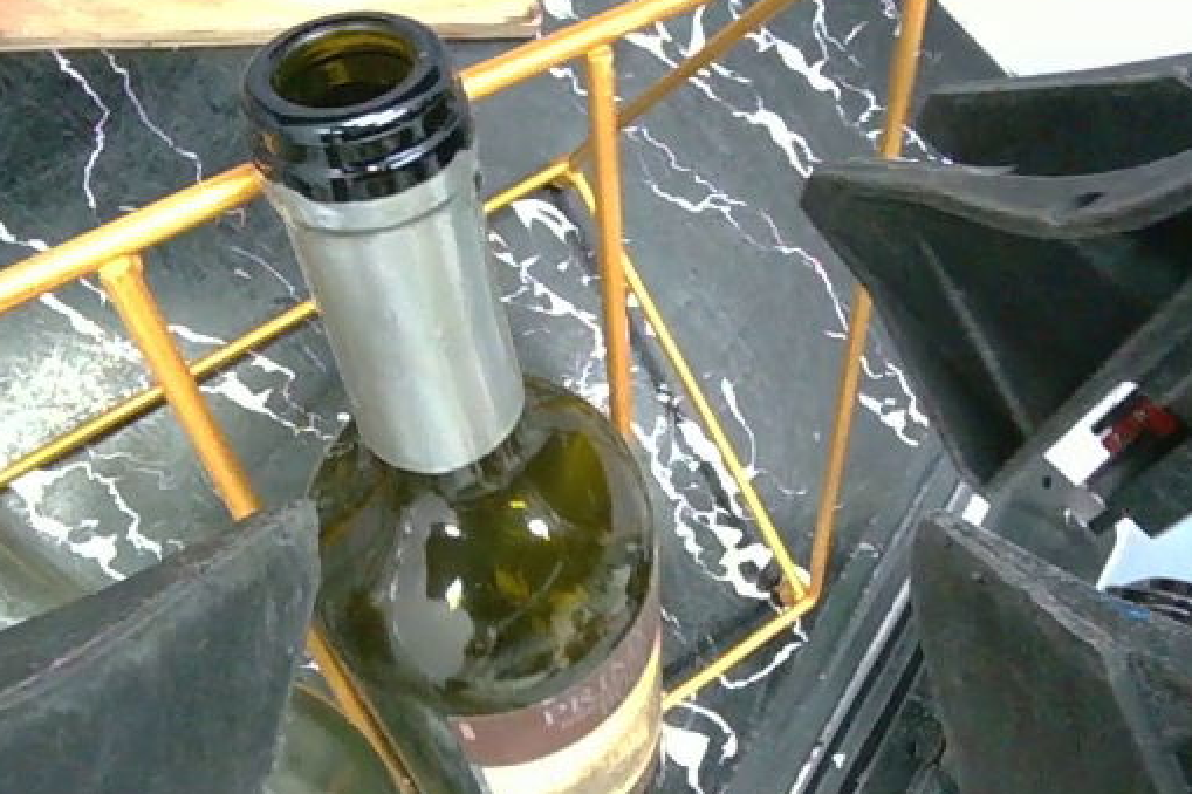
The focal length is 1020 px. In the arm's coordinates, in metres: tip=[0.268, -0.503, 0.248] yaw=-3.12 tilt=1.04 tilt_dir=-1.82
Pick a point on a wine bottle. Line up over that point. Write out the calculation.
Wine bottle: pixel (488, 589)
Going straight down, the gripper lands at: (517, 522)
Gap right in the picture ≈ -0.004 m
Gap up in the picture ≈ -0.012 m
Picture right, in the arm's axes = (cos(yaw), sin(yaw)) = (cos(-3.12), sin(-3.12)) = (-1.000, -0.022)
Picture up, in the arm's axes = (-sin(yaw), cos(yaw)) = (0.022, -1.000)
Move = gap right × picture right + gap up × picture up = -0.004 × (-1.000, -0.022) + (-0.012) × (0.022, -1.000) = (0.004, 0.012) m
Target = tip + move = (0.268, -0.503) + (0.004, 0.012) = (0.272, -0.491) m
Length of the move = √(0.004² + 0.012²) = 0.013 m
Lined up already (within 0.02 m)? 0.013 < 0.02, so yes
